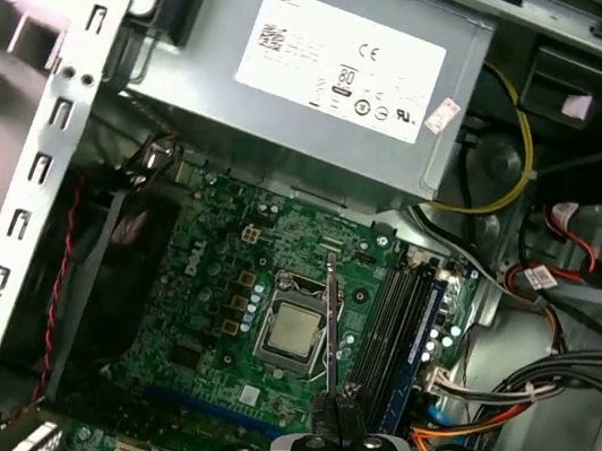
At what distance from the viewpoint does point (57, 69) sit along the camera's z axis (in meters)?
0.168

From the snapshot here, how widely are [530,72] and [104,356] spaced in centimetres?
24.3

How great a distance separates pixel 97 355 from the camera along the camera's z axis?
0.731ft

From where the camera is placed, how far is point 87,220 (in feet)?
0.591

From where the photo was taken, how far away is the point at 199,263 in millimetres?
323

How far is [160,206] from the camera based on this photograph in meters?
0.254

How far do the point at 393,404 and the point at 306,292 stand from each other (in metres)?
0.098

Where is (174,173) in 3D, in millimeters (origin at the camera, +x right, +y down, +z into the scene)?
(-82, -34, 293)

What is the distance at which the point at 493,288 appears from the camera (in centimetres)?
33.2

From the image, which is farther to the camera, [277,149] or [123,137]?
[123,137]

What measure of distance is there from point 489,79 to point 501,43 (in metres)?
0.058

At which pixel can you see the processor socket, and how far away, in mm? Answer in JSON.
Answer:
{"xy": [289, 330], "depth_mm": 318}

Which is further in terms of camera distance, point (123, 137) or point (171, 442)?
point (171, 442)

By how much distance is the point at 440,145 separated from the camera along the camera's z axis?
18.5 cm

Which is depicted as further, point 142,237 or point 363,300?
point 363,300

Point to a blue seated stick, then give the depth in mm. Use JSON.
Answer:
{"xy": [430, 320], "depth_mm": 307}

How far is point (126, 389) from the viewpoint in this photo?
0.997 feet

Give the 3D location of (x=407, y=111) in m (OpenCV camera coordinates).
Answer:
(0.044, -0.047, 0.185)

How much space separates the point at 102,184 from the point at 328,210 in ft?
0.582
